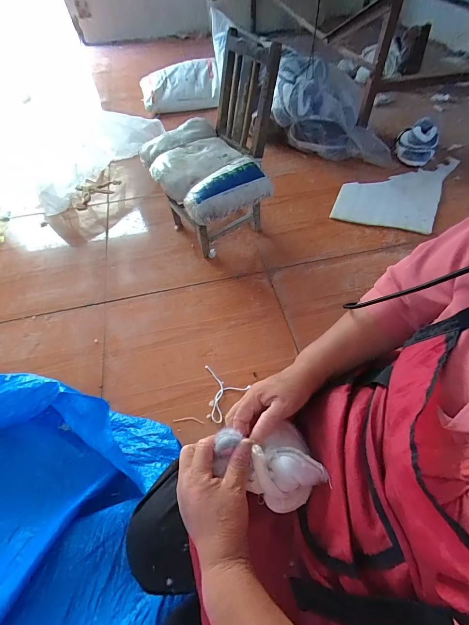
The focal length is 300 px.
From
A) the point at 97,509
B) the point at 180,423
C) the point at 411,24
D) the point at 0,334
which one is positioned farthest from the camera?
the point at 411,24

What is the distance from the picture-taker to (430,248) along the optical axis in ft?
1.140

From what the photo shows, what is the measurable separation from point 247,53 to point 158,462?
43.38 inches

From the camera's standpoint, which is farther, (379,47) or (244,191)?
(379,47)

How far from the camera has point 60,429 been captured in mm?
790

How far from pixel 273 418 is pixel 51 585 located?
0.656m

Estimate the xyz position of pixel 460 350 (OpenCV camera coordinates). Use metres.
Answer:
(0.174, 0.029, 0.231)

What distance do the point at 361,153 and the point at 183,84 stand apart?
1.106 metres

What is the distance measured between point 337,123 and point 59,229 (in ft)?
4.486

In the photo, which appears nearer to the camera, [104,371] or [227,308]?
[104,371]

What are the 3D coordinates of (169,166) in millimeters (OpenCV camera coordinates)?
(-205, -458, 941)

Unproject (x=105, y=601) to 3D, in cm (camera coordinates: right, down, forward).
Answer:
(-26.1, 58.5, 60.5)

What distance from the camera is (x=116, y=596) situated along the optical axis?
607 millimetres

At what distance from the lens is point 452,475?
0.210 m

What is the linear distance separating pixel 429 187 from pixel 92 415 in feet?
4.992

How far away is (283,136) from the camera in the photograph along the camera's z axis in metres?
1.454

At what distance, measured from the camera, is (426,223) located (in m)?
1.179

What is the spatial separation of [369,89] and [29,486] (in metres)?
1.894

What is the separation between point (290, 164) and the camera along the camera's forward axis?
4.761 ft

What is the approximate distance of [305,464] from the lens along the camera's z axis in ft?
1.119

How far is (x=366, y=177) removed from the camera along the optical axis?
1384 mm

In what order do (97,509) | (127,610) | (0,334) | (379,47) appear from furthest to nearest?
(379,47) → (0,334) → (97,509) → (127,610)

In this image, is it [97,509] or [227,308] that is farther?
[227,308]
